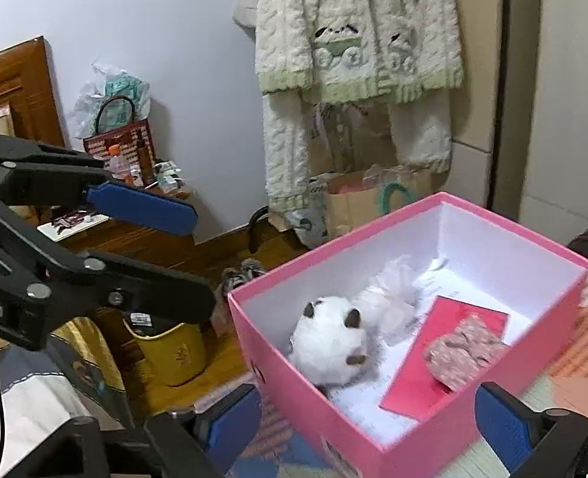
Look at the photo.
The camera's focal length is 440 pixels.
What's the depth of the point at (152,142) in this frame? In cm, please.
146.1
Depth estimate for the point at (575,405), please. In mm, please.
351
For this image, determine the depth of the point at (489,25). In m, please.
1.057
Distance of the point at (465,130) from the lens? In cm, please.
128.1
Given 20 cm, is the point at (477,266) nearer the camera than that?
No.
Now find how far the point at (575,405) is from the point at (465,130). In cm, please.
108.7
